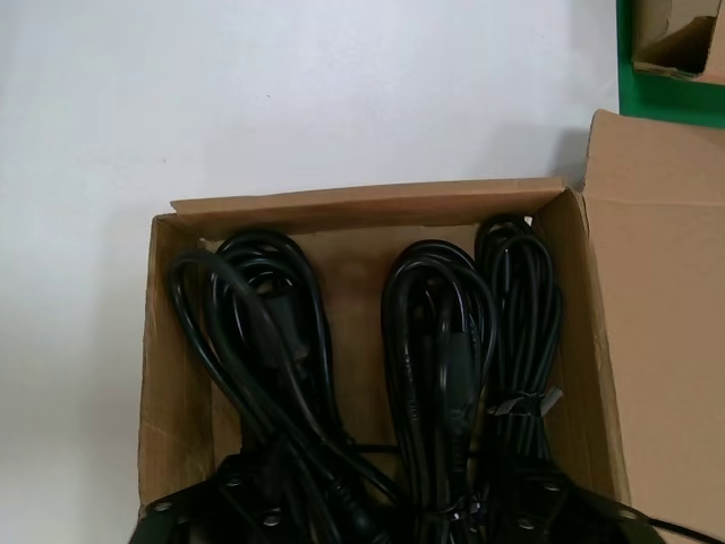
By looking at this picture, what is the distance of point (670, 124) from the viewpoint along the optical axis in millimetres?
247

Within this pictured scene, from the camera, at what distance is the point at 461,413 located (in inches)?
7.28

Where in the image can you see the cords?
[442,375]

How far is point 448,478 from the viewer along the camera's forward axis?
188 millimetres

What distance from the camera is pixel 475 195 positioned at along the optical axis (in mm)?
200

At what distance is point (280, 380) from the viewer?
0.624 feet

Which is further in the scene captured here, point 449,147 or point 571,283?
point 449,147

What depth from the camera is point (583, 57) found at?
0.892 ft

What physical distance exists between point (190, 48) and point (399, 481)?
10.12 inches

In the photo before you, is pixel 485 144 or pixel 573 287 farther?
pixel 485 144

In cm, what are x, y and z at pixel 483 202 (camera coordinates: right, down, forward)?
(5.6, -3.4, 20.9)

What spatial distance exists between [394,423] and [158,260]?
0.425 feet

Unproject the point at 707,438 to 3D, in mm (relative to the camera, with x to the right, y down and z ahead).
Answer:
(187, 89, 240)

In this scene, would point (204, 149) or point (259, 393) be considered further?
point (204, 149)

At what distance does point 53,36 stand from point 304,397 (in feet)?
0.775

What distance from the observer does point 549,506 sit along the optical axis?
0.358 feet

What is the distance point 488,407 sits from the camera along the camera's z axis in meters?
0.218

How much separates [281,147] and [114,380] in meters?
0.150
